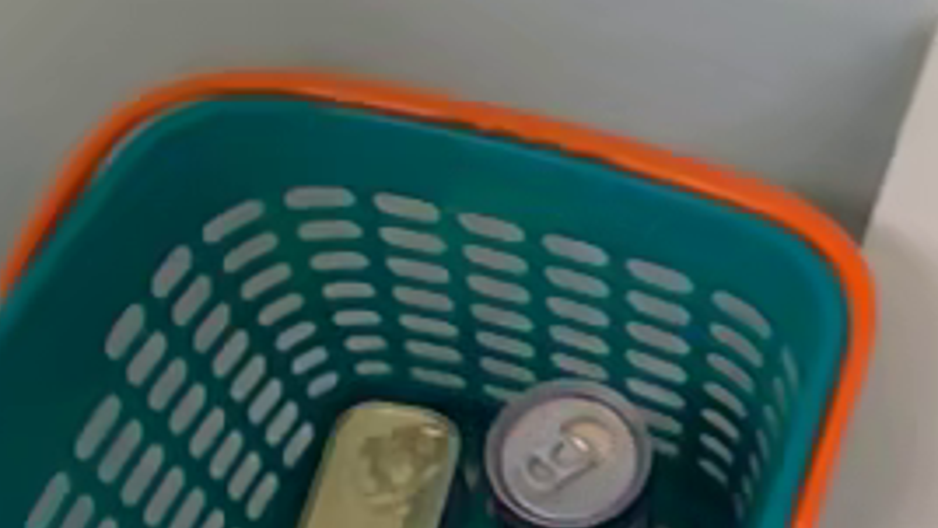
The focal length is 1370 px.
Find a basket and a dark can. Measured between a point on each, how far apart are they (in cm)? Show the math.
Basket: pixel (267, 250), depth ≈ 53.9 cm
Dark can: pixel (572, 442), depth ≈ 45.5 cm
Offset in the image plane ≈ 14.2 cm
Depth offset = 53.9 − 45.5 = 8.4 cm
Straight-line distance = √(offset in the image plane² + depth offset²) = √(14.2² + 8.4²) = 16.5 cm
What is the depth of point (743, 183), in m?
0.454
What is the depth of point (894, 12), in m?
0.549
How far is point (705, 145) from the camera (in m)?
0.659
